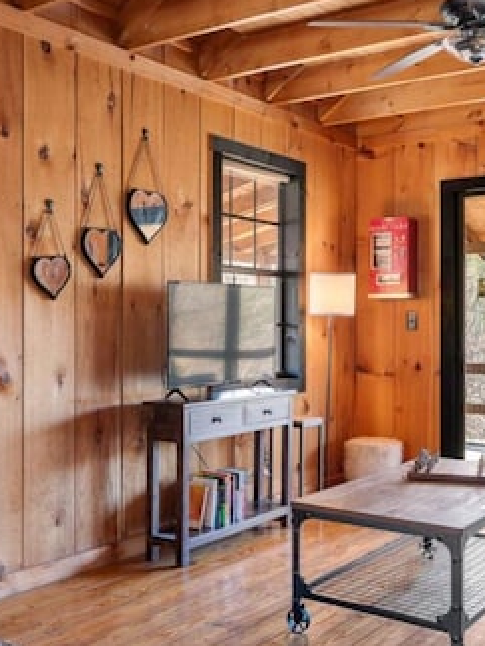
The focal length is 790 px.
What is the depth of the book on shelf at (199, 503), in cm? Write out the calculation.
Edge pixels: (200, 475), (200, 531)
Actual span ≈ 29.4 cm
Span in pixels = 531 − 475 = 56 px
Distance = focal length × actual span / span in pixels = 790 × 29.4 / 56 = 414.8 cm
